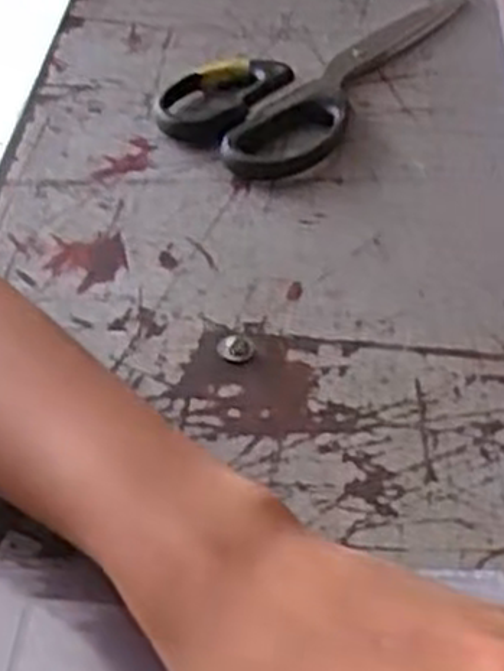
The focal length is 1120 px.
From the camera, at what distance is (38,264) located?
15.74 inches

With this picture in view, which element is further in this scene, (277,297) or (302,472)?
(277,297)

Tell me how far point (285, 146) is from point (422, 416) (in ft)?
0.47

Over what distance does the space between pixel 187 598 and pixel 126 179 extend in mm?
212

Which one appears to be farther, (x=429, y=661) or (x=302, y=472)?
(x=302, y=472)

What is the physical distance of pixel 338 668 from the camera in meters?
0.25

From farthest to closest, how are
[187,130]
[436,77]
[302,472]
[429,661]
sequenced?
[436,77] > [187,130] > [302,472] > [429,661]

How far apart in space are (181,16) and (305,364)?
0.759 ft

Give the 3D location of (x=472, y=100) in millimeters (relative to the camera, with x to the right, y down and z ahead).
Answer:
(100, -107, 495)

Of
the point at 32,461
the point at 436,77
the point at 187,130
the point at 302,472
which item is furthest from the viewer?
the point at 436,77

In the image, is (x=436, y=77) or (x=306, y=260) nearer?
(x=306, y=260)

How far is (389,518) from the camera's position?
12.97 inches

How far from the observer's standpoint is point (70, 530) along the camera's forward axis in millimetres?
288

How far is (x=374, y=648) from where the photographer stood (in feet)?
0.81

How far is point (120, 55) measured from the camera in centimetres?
49.9

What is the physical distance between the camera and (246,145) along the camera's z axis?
17.43 inches

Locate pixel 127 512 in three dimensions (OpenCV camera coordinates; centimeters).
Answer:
(-3.0, 4.2, 27.9)

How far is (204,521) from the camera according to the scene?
27.3 cm

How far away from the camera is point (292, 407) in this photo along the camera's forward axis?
357 mm

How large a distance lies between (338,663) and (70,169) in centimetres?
25.4

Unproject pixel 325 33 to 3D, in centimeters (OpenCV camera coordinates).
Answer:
(3.5, -14.4, 52.2)

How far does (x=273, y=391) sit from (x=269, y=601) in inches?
4.36

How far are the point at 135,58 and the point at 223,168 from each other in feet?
0.30
